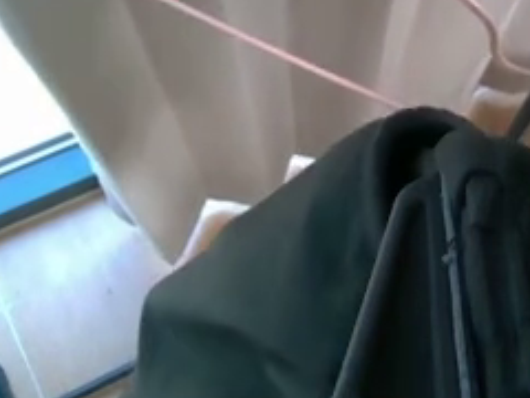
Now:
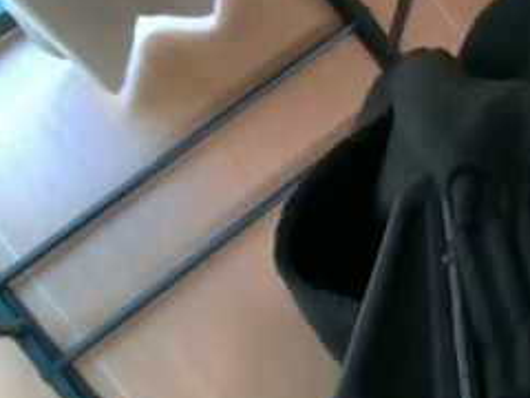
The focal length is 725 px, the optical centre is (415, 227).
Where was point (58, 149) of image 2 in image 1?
[107, 303]
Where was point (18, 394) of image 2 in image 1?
out of view
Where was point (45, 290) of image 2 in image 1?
out of view
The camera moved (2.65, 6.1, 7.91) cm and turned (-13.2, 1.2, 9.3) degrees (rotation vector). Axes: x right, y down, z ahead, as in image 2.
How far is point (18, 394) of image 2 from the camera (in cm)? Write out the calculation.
In image 1: out of view, so can't triangulate
Estimated depth ≈ 118.2 cm
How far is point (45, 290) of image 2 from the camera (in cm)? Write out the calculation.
In image 1: out of view, so can't triangulate
Estimated depth ≈ 120.3 cm
